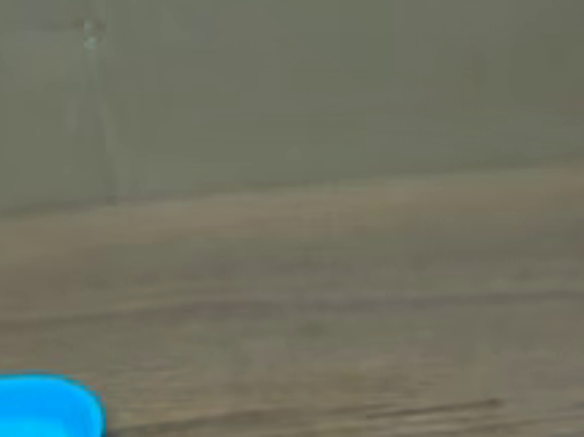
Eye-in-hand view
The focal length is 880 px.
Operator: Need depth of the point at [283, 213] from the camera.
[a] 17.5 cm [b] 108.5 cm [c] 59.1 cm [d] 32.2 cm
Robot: c
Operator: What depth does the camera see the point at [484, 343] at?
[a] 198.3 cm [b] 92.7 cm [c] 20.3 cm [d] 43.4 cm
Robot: d
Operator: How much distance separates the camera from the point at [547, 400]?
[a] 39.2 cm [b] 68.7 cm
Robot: a
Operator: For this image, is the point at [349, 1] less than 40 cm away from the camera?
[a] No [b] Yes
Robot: a
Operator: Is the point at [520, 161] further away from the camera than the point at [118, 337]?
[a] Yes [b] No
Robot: a
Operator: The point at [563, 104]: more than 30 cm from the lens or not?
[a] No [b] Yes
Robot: b
